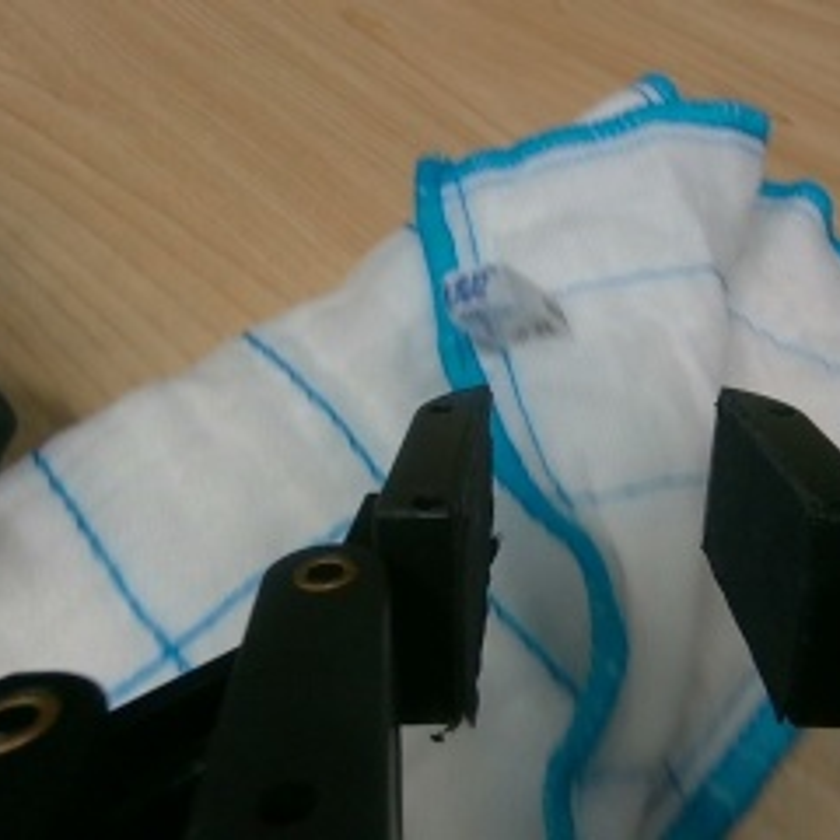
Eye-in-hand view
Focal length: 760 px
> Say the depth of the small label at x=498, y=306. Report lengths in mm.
The small label at x=498, y=306 sits about 146 millimeters away.
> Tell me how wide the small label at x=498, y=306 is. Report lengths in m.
Best guess: 0.019 meters.
